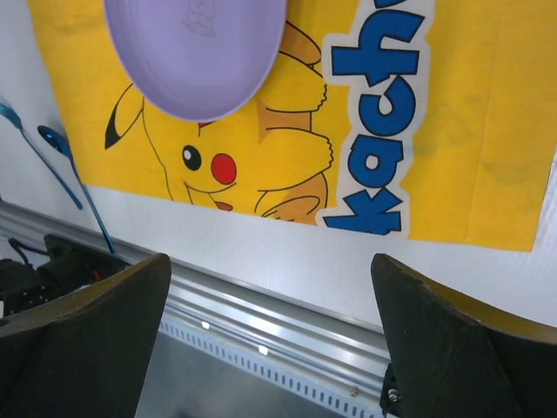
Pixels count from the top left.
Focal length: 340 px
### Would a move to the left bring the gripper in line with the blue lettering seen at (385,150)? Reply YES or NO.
NO

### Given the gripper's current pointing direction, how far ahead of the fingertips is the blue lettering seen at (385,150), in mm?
140 millimetres

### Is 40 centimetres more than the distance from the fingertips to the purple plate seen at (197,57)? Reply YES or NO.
YES

